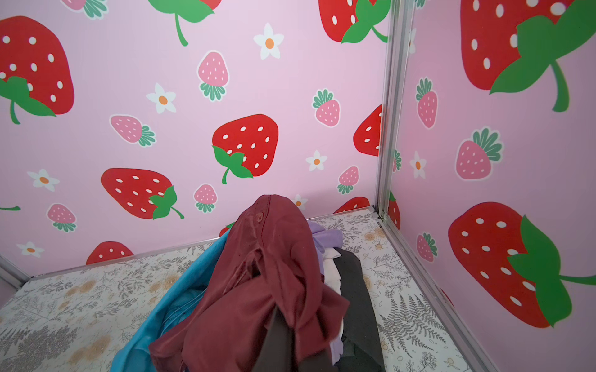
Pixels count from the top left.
Out of the spot at (217, 234) and the spot at (431, 211), which one is the farther away?
the spot at (217, 234)
Which one is deeper in the image, the spot at (365, 293) or the spot at (499, 72)?
the spot at (365, 293)
Where along the depth axis is the spot at (236, 206), counting from the camera?
65.6 cm
From where this photo was taken, how far away is the spot at (500, 222)?
31.9 cm
How far away does the spot at (217, 181) sit from the point where this was shot?
60.8 cm
